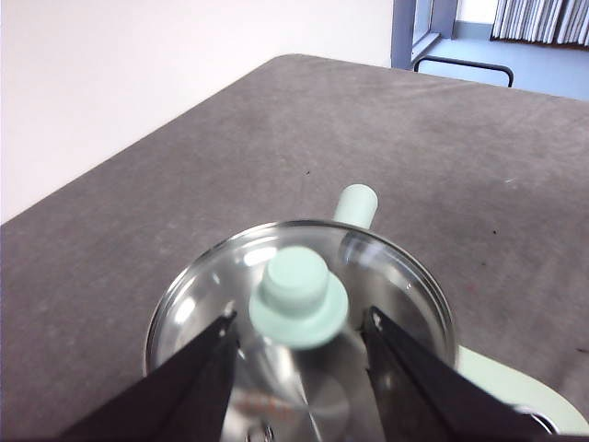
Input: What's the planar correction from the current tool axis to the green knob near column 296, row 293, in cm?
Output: It's 0.3 cm left and 2.5 cm down.
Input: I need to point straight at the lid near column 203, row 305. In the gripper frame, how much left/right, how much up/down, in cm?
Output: Go 6.0 cm left and 6.4 cm down.
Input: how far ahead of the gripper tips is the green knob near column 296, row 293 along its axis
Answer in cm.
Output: 5.9 cm ahead.
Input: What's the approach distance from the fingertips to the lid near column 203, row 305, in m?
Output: 0.113 m ahead.
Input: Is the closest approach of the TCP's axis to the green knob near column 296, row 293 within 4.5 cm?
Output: Yes
